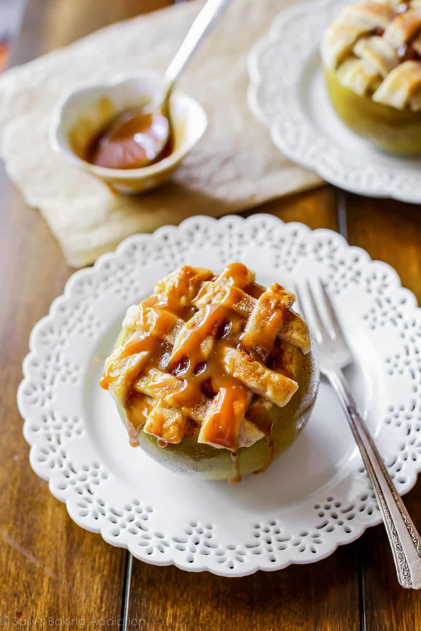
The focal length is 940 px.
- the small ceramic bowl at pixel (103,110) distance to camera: 50.7 cm
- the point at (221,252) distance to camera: 44.3 cm
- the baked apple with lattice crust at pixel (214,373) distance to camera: 35.5 cm
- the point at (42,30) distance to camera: 60.8 cm
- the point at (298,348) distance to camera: 36.8 cm
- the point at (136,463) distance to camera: 38.9 cm
